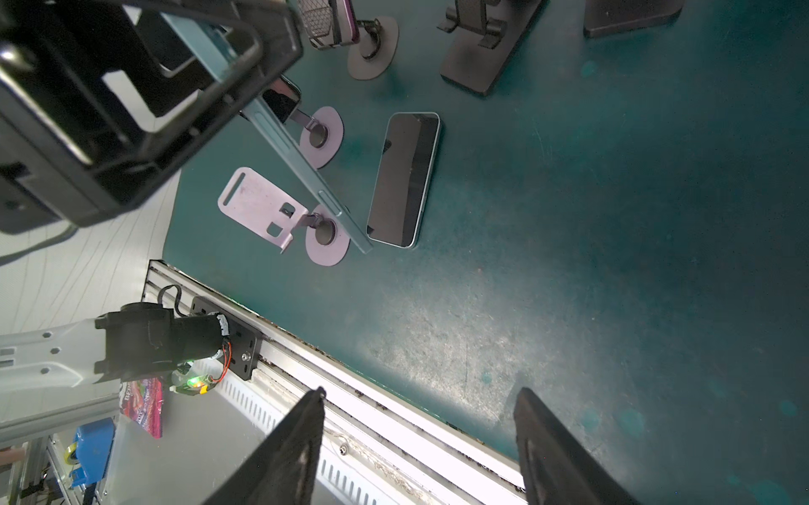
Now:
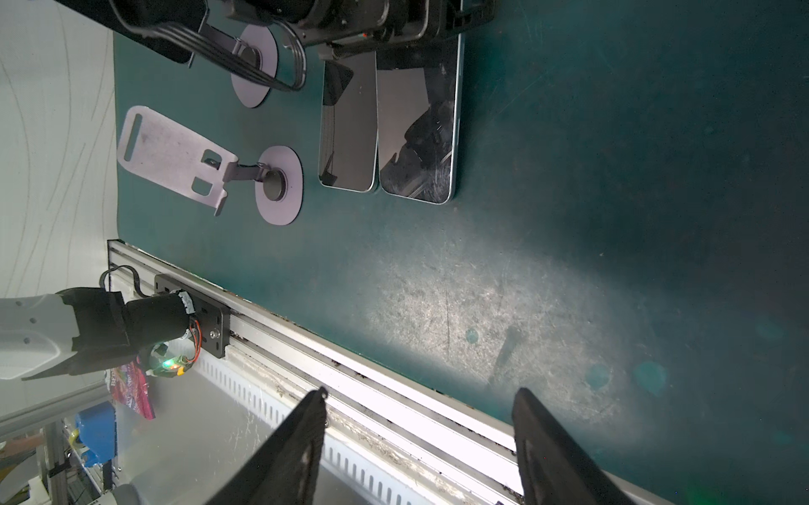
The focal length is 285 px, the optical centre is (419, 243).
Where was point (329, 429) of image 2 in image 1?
[345, 457]
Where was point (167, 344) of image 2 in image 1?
[192, 363]
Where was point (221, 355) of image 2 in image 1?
[248, 377]
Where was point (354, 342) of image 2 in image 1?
[379, 374]
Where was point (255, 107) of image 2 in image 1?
[320, 168]
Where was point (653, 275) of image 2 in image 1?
[632, 338]
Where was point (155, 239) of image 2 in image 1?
[199, 264]
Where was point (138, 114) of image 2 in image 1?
[243, 172]
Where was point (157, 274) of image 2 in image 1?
[195, 296]
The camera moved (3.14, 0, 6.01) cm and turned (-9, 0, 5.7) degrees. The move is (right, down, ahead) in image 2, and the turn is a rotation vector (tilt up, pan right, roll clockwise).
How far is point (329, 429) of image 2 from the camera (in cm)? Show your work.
In image 1: (345, 457)
Lens distortion: small, but non-square pixels can throw off triangulation
Estimated depth ~ 30.6 cm
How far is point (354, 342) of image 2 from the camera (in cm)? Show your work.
In image 1: (379, 374)
Lens distortion: small
Without the rotation = (379, 374) rotated by (9, 0, -5.7) degrees = (392, 326)
Parallax in x = 392 - 354 = 38 px
Pixels from centre = 392 - 419 = -27 px
Depth = (focal length * move right - pixels from centre * move ahead) / parallax = (285 * 3.14 - (-27) * 6.01) / 38 = (894.9 - (-162.27)) / 38 = 1057.17 / 38 = 27.8 cm
